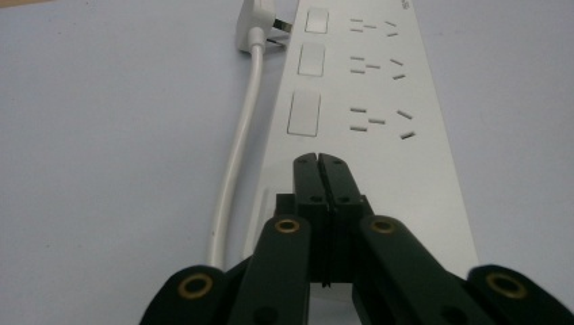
[request] Which is nearer in depth, the white plug @ 255,20 or the spot at 303,248?
[reply] spot at 303,248
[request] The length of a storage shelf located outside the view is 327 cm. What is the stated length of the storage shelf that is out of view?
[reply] The stated length of the storage shelf is 327 cm.
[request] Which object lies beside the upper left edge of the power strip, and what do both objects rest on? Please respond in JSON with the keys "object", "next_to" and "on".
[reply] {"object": "white plug", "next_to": "power strip", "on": "pale table surface"}
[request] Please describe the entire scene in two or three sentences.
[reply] A white power strip with several sockets and rectangular switches lies on a pale, plain surface. A white plug with metal prongs and its cable lie along the left side of the strip. In the foreground, a black gripper with brass-coloured rings at its joints extends over the strip with its jaws close together.
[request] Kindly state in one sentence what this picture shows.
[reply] The picture shows a black robotic gripper positioned over a white power strip, with a white plug and cable beside it.
